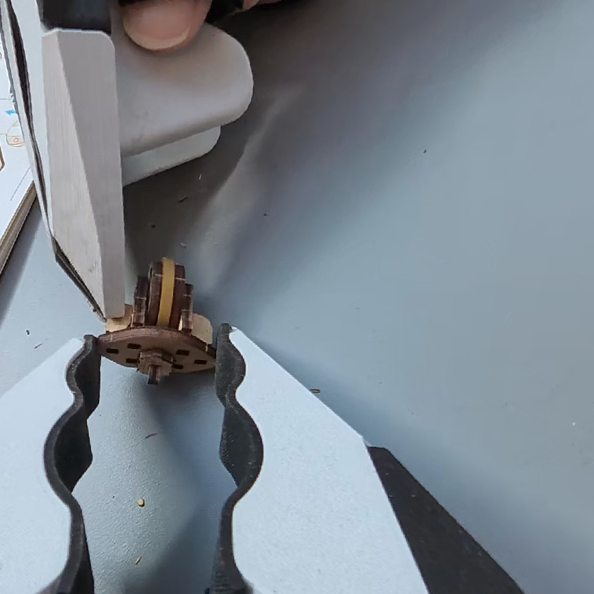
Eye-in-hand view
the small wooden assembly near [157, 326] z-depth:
13.5 cm
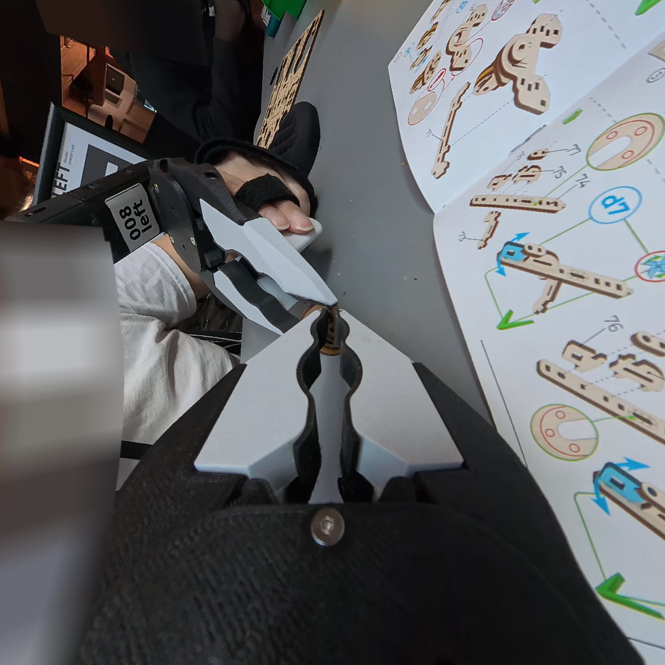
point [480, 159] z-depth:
12.0 cm
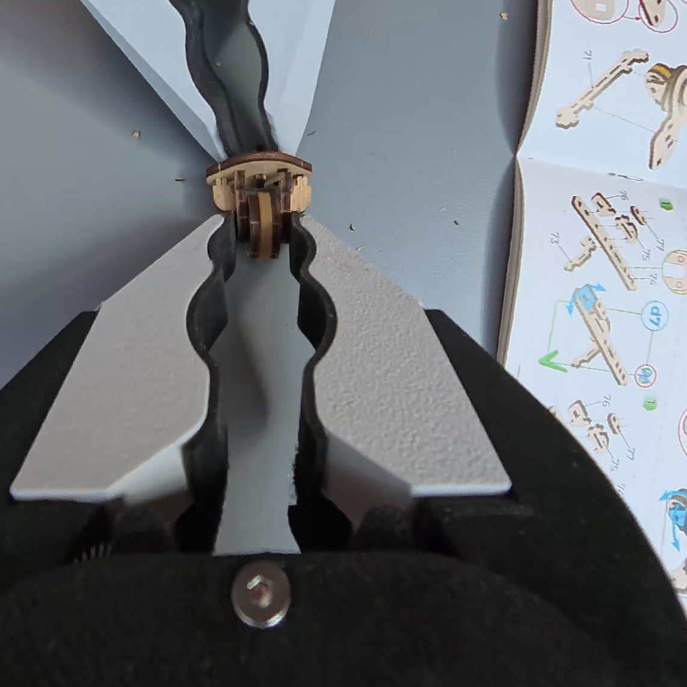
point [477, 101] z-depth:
16.8 cm
